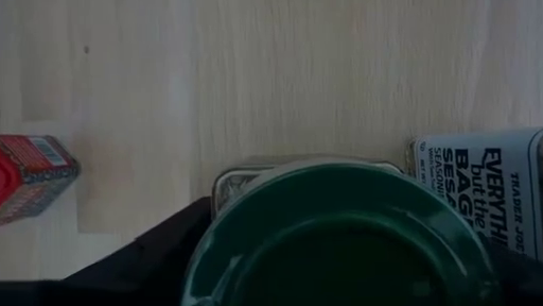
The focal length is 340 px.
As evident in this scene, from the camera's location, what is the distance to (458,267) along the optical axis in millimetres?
66

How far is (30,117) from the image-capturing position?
0.293 meters

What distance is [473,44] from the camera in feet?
0.990

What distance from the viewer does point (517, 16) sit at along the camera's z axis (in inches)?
11.89

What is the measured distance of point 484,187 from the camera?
9.7 cm

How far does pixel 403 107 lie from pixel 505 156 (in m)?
0.223

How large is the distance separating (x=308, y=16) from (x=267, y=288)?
0.275 meters

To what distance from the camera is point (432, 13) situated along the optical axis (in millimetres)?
300

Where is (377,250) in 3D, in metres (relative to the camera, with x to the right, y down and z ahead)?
(0.020, 0.018, 0.065)

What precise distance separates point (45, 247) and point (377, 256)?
32.4 centimetres

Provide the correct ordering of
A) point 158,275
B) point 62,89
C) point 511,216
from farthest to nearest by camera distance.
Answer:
point 62,89 > point 511,216 > point 158,275

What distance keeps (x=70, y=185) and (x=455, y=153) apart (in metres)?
0.300

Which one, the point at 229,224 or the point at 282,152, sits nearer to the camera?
the point at 229,224

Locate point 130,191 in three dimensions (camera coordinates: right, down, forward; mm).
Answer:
(-122, 34, 297)

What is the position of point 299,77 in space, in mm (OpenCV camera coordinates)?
(24, -66, 298)

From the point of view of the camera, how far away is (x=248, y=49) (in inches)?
11.66

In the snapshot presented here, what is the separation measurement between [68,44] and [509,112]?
390 mm

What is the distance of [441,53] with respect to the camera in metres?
0.301

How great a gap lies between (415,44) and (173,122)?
22.2cm

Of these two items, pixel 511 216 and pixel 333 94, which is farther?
pixel 333 94

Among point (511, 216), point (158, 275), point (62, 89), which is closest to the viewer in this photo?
point (158, 275)

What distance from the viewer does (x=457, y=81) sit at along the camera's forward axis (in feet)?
0.992

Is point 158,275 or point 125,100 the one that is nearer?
point 158,275
